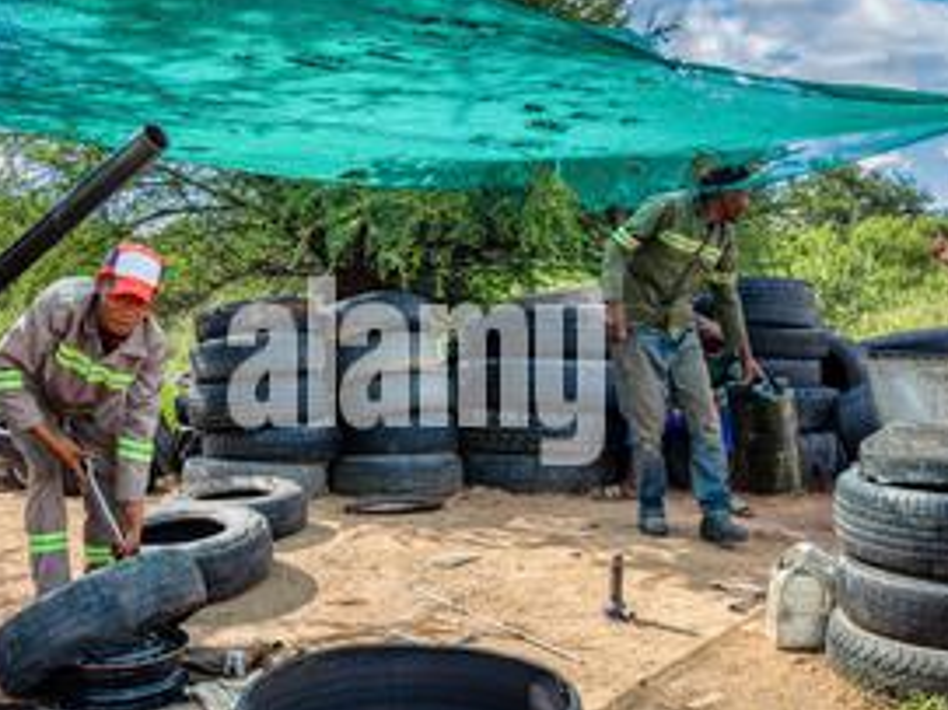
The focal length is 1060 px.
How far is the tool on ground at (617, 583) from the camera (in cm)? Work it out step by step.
Edge pixels: (613, 554), (624, 621)
Physical size ≈ 30.9 cm
Size in the image = √((624 − 613)² + (621 − 554)²) = 68 px
Distance = focal length × physical size / size in the image = 1060 × 30.9 / 68 = 481.7 cm
